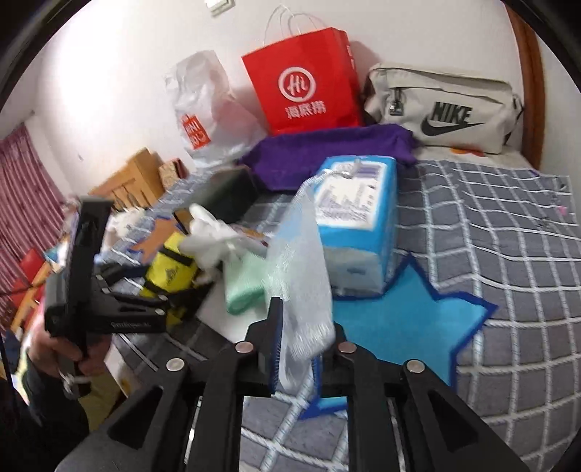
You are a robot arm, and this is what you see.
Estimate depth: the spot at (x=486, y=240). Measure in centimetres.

16.9 centimetres.

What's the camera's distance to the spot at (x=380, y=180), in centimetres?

The camera is 20.4 centimetres from the spot at (x=380, y=180).

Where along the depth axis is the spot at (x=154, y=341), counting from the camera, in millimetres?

Approximately 204 millimetres.

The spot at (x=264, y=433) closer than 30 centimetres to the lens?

Yep.

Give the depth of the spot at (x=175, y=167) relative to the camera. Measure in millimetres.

Close to 844 millimetres.

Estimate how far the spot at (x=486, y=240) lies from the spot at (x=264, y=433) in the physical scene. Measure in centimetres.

I'd say 26.5 centimetres.

